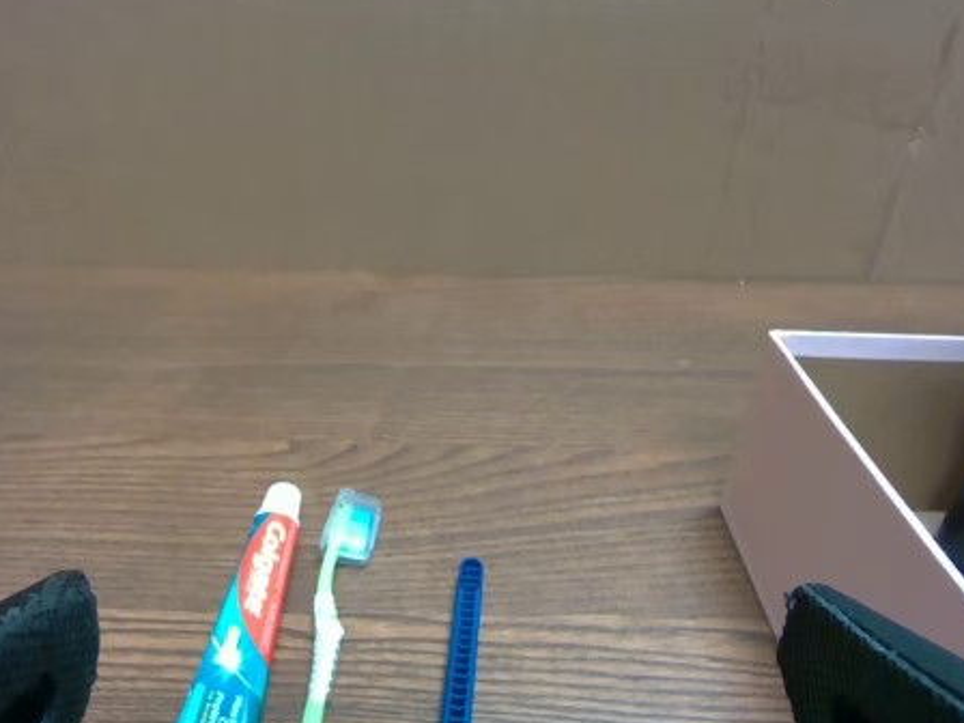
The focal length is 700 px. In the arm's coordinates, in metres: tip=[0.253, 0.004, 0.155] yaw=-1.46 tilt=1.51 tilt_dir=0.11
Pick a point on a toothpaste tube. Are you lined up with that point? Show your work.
Toothpaste tube: pixel (220, 715)
Where the gripper would land if lowered vertically: below the image
Offset right in the image ≈ -0.072 m
Offset up in the image ≈ 0.084 m
Image right, in the arm's axes = (cos(yaw), sin(yaw)) = (cos(-1.46), sin(-1.46)) = (0.111, -0.994)
Image up, in the arm's axes = (-sin(yaw), cos(yaw)) = (0.994, 0.111)
Move = offset right · image right + offset up · image up = -0.072 · (0.111, -0.994) + 0.084 · (0.994, 0.111) = (0.076, 0.081) m
New position = tip + move = (0.253, 0.004) + (0.076, 0.081) = (0.329, 0.085) m
Length of the move = √(0.076² + 0.081²) = 0.111 m
Lined up (within 0.02 m)? 0.111 ≥ 0.02, so no
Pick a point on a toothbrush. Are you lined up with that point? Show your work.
Toothbrush: pixel (353, 517)
Where the gripper would land if lowered vertically: below the image
Offset right in the image ≈ -0.037 m
Offset up in the image ≈ 0.185 m
Image right, in the arm's axes = (cos(yaw), sin(yaw)) = (cos(-1.46), sin(-1.46)) = (0.111, -0.994)
Image up, in the arm's axes = (-sin(yaw), cos(yaw)) = (0.994, 0.111)
Move = offset right · image right + offset up · image up = -0.037 · (0.111, -0.994) + 0.185 · (0.994, 0.111) = (0.180, 0.057) m
New position = tip + move = (0.253, 0.004) + (0.180, 0.057) = (0.433, 0.061) m
Length of the move = √(0.180² + 0.057²) = 0.189 m
Lined up (within 0.02 m)? 0.189 ≥ 0.02, so no
